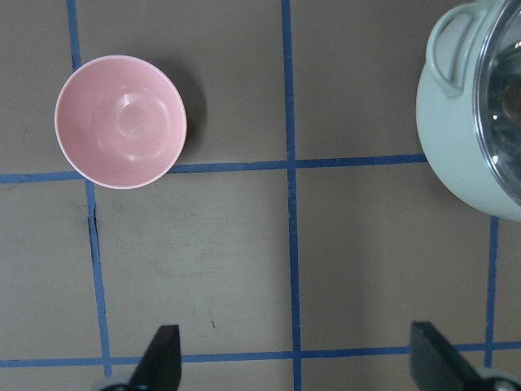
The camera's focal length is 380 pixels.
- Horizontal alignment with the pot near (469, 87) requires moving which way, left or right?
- Right
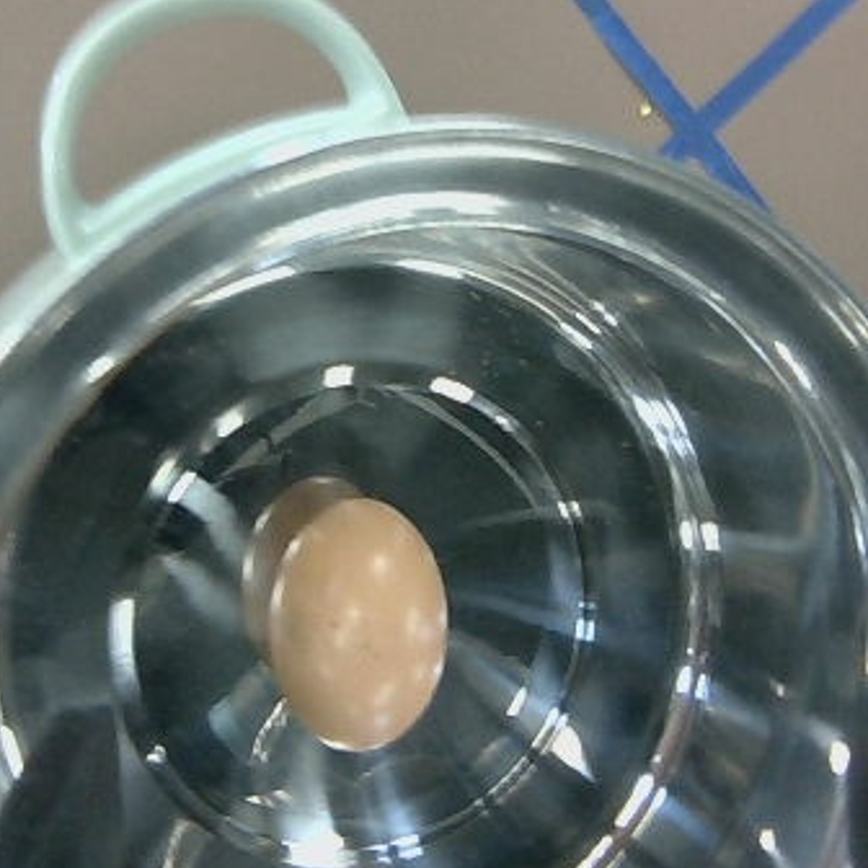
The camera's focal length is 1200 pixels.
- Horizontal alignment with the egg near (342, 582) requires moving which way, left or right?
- Left
